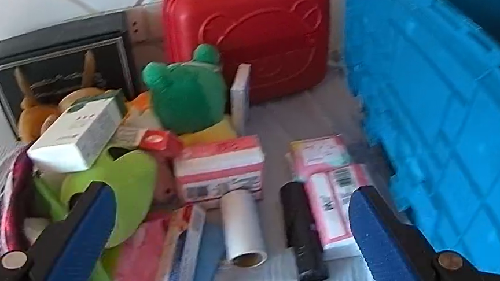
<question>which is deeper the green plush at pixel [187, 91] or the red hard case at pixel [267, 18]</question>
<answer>the red hard case</answer>
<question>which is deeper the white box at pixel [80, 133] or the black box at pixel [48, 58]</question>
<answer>the black box</answer>
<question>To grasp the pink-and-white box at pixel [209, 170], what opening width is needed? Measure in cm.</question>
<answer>6.8 centimeters</answer>
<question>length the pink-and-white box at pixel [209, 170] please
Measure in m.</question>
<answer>0.111 meters</answer>
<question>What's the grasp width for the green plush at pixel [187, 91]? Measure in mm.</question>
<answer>108 millimeters</answer>
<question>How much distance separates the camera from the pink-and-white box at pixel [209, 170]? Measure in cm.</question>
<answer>42.7 centimeters</answer>
